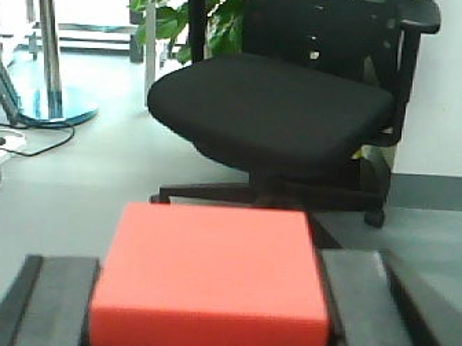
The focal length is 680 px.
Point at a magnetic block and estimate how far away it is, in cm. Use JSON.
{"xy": [211, 321], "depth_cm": 8.4}
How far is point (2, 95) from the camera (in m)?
2.223
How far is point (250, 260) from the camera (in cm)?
9.4
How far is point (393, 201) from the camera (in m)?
1.942
